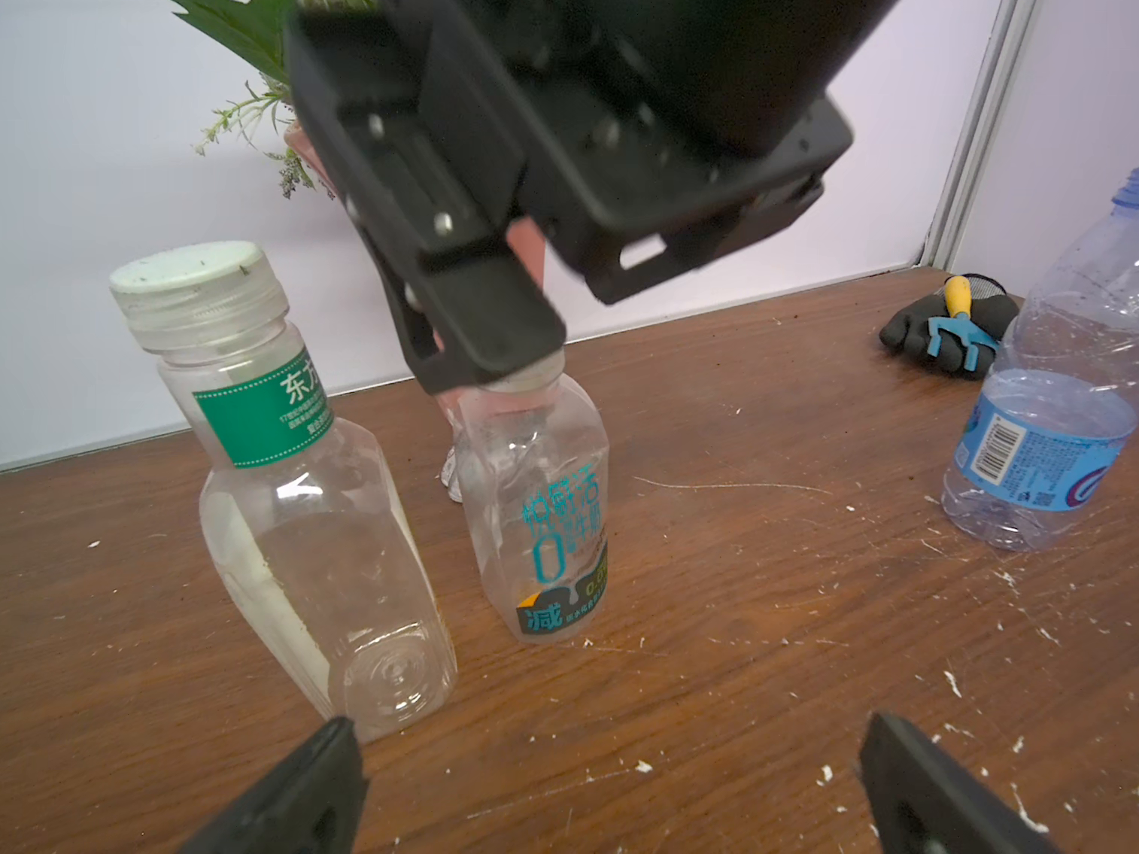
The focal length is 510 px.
1. Moving the blue-labelled bottle at pixel column 1051, row 420 which way, right or left, would make it more off-centre in the picture?
Right.
2. A point further along the ray from the dark-labelled bottle at pixel column 545, row 513 past the blue-labelled bottle at pixel column 1051, row 420 lies on which side of the blue-labelled bottle at pixel column 1051, row 420, left or right?
Right.
